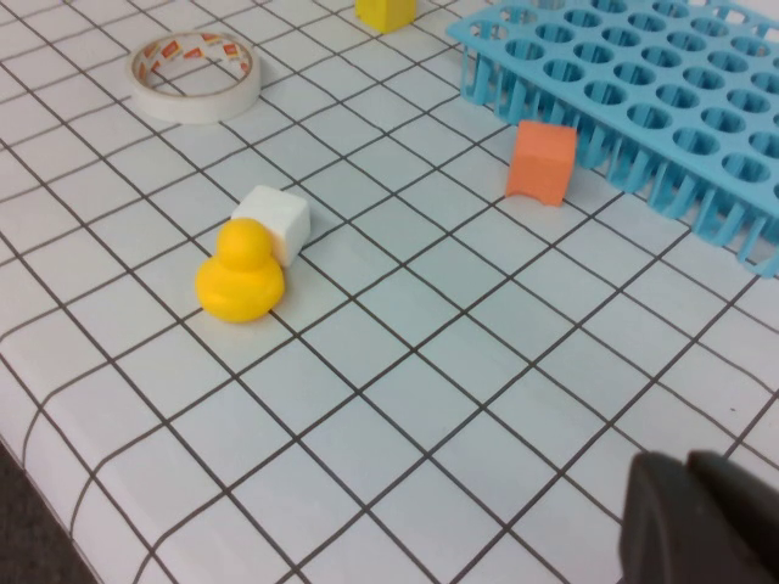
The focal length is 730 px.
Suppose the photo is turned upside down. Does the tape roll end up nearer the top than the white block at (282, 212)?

no

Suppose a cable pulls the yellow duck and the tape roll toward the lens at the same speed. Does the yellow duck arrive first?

yes

